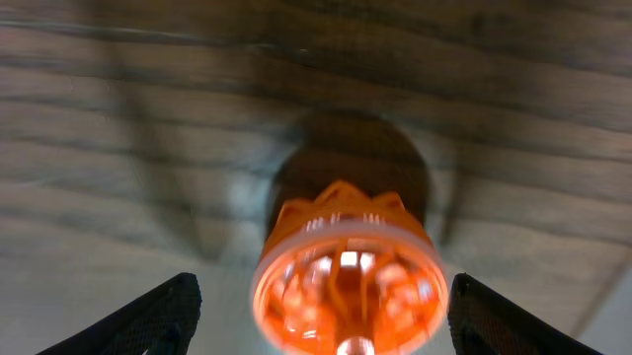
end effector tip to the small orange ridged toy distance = 24 millimeters
